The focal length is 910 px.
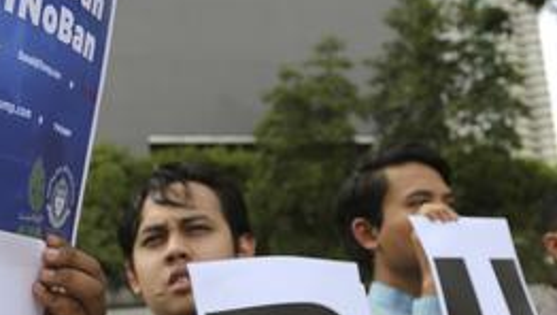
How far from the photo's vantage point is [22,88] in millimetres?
1116

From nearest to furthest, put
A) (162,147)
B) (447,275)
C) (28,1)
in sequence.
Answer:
(28,1) → (447,275) → (162,147)

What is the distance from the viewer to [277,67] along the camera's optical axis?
21.5 meters

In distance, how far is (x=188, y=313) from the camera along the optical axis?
1.91 meters

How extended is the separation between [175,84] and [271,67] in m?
2.41

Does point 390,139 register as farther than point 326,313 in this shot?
Yes

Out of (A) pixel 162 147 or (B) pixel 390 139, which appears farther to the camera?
(A) pixel 162 147

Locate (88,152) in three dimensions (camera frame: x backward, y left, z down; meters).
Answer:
(-1.21, 0.25, -0.01)

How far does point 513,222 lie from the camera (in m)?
16.5

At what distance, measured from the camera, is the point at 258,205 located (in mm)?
15081

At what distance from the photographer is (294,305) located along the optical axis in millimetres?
1687

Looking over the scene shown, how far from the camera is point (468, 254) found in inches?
83.7

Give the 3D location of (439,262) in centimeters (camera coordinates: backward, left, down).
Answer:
(-204, -36, 24)

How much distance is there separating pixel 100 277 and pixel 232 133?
19952 mm

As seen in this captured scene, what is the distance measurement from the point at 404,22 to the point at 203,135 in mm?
5996

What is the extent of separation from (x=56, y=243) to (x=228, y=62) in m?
20.1

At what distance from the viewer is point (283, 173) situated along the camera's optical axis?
15466 mm

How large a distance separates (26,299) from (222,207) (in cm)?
99

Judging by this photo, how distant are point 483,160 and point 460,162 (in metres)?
0.42

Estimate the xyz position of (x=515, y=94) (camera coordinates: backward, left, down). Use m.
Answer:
(-16.92, -4.36, -1.14)

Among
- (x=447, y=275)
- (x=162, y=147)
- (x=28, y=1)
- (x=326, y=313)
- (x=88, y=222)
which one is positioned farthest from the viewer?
(x=162, y=147)

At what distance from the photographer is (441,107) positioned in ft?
51.7
